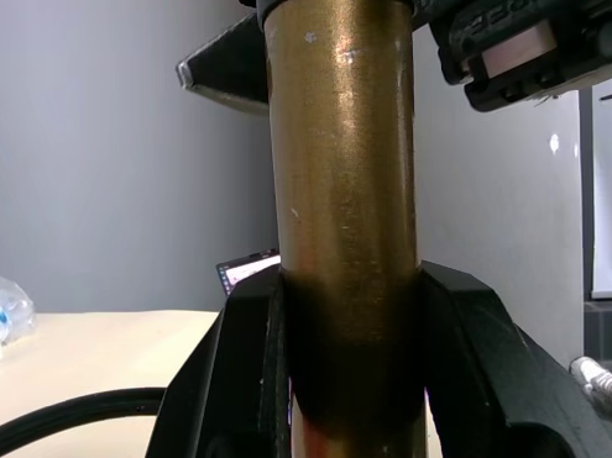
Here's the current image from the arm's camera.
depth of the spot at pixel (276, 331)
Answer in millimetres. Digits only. 73
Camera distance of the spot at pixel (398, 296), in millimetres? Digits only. 82
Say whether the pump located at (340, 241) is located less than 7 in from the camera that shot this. yes
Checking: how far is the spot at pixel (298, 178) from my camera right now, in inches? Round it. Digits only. 3
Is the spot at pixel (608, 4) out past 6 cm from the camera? yes
